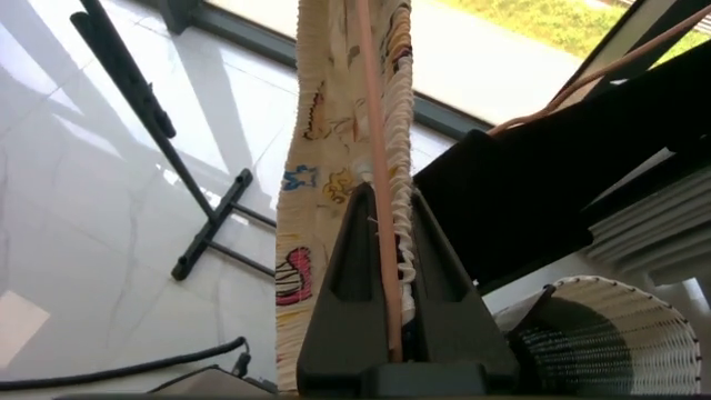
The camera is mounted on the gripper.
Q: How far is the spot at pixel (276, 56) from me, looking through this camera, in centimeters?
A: 115.1 centimeters
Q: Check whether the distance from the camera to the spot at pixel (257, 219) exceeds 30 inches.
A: yes
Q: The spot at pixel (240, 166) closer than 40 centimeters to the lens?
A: no
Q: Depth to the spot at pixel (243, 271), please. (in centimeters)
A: 89.9 centimeters
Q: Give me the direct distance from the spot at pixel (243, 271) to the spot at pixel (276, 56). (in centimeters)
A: 69.4 centimeters
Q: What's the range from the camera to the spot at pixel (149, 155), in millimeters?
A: 1001 millimeters
